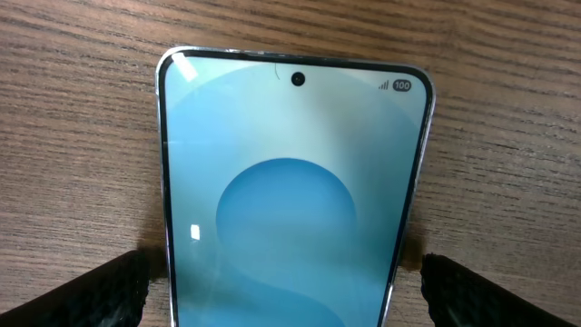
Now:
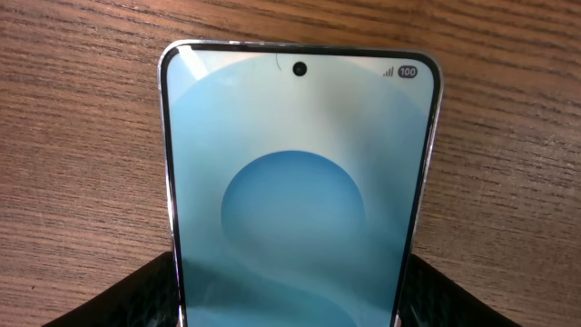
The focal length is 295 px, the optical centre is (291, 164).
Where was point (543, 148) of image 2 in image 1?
[560, 165]
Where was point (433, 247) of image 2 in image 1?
[457, 259]
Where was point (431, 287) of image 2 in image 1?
on the gripper
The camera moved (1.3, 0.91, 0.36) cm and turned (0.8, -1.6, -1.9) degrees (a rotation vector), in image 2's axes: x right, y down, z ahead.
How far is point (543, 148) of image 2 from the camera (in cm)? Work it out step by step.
Match in image 1: (560, 165)
Lens distortion: small
Without the rotation = (560, 165) rotated by (-0.8, 1.6, 1.9) degrees = (575, 178)
Parallax in x = 575 - 543 = 32 px
Pixels from centre = 575 - 291 = 284 px
Depth = (focal length · move right - pixels from centre · move ahead) / parallax = (295 · 1.3 - 284 · 0.36) / 32 = (383.5 - 102.24) / 32 = 281.26 / 32 = 8.8 cm
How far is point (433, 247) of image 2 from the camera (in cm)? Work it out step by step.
Match in image 1: (457, 259)
Lens distortion: small
Without the rotation = (457, 259) rotated by (-0.8, 1.6, 1.9) degrees = (465, 271)
Parallax in x = 465 - 433 = 32 px
Pixels from centre = 465 - 291 = 174 px
Depth = (focal length · move right - pixels from centre · move ahead) / parallax = (295 · 1.3 - 174 · 0.36) / 32 = (383.5 - 62.64) / 32 = 320.86 / 32 = 10.0 cm
